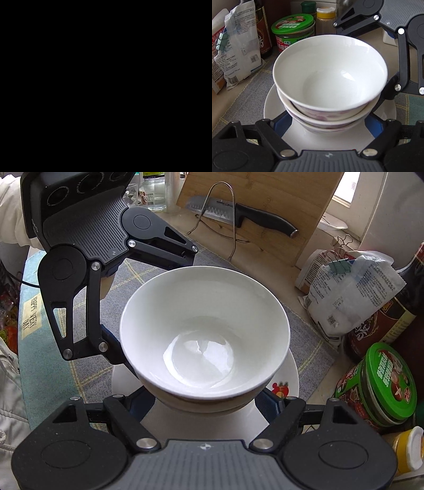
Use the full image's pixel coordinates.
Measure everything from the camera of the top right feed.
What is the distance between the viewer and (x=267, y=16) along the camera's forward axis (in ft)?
0.98

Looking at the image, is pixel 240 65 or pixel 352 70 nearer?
pixel 352 70

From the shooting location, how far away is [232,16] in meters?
0.21

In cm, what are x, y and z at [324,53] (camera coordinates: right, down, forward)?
(0.7, -3.9, 17.0)

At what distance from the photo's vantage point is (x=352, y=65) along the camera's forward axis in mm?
162

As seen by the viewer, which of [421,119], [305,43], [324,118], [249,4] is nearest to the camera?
[324,118]

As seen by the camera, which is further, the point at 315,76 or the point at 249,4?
the point at 249,4

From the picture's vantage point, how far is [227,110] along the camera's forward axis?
0.23 meters

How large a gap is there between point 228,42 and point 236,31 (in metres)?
0.03

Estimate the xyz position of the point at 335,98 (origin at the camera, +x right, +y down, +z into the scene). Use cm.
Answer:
(1.8, 1.3, 14.9)

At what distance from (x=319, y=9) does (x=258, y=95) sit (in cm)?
24.3

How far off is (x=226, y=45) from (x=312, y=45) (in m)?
0.19

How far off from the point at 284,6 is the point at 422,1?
337mm

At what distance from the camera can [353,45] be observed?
15.7cm

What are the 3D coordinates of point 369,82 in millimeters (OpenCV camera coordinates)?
(54, -3, 142)

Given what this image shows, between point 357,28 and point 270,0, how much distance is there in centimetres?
24.8

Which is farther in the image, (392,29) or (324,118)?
(392,29)

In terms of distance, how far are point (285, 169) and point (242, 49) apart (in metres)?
0.27

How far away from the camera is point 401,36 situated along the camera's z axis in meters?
0.12

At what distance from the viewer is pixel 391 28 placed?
0.13 meters

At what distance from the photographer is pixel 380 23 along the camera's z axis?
0.476 ft

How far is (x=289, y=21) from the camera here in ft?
1.01

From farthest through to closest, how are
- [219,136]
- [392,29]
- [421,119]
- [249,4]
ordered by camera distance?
[249,4]
[421,119]
[392,29]
[219,136]
